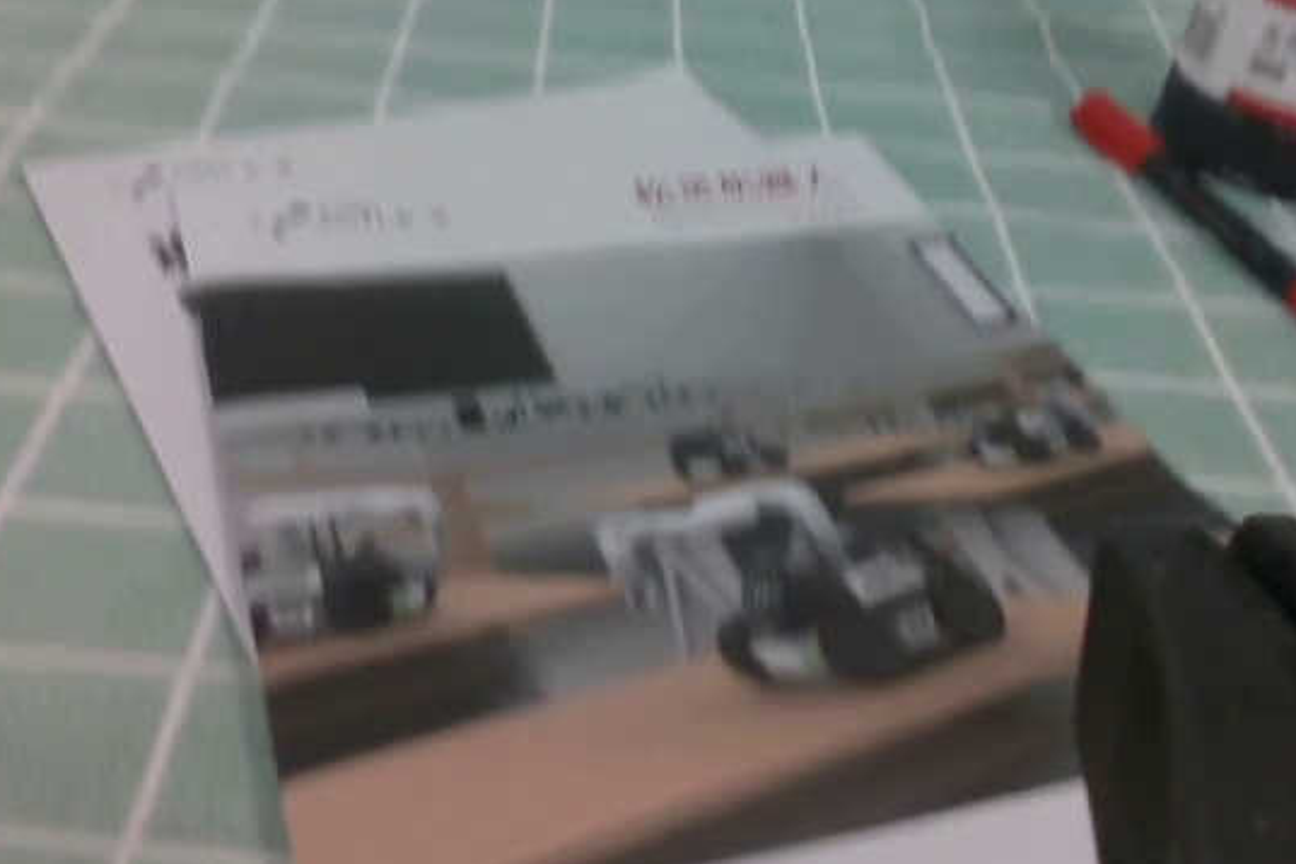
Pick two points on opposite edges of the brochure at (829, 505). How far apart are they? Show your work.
Real size ~ 21.8 cm
Endpoints: (239, 545), (1180, 482)
Size in pixels = sqrt((1180 - 239)**2 + (545 - 482)**2) = 943 px
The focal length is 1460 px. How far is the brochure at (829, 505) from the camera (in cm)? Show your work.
Distance = focal length * real size / size in pixels = 1460 * 21.8 / 943 = 33.8 cm
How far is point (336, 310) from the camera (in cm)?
37.7
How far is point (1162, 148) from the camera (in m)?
0.487
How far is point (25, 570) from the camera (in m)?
0.295
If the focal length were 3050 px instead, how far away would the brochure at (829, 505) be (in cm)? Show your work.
Distance = focal length * real size / size in pixels = 3050 * 21.8 / 943 = 70.5 cm
